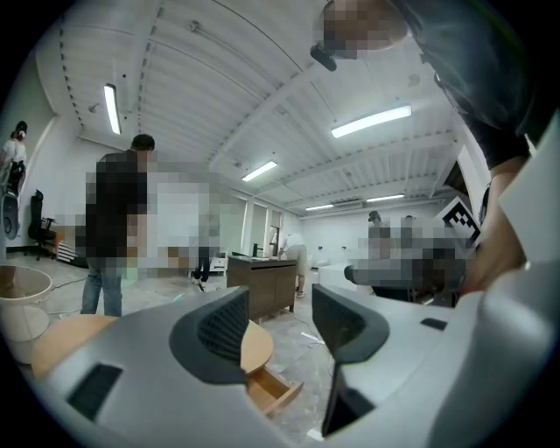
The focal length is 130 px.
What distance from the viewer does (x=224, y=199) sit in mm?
4067

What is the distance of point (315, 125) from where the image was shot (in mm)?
1869

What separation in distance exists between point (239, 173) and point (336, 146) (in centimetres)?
260.0

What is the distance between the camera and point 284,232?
539.4 centimetres

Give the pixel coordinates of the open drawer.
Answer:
(271, 395)

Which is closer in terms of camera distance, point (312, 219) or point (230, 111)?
point (230, 111)

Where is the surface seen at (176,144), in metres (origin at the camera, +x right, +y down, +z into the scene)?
(-2.301, -1.750, 2.250)

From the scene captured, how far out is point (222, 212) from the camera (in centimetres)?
400.3

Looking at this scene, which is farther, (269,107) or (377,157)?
(377,157)

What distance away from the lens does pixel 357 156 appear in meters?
2.34

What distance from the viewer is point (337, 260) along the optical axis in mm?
4891

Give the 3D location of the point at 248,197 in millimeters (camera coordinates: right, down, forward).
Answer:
(-1147, -941, 4694)

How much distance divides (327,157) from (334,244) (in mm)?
3481

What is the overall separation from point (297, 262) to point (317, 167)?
2.25m

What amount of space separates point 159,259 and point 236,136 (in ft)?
10.51

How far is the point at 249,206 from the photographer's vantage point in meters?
4.67

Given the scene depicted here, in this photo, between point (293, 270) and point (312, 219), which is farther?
point (312, 219)

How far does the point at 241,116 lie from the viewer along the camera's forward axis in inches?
69.65
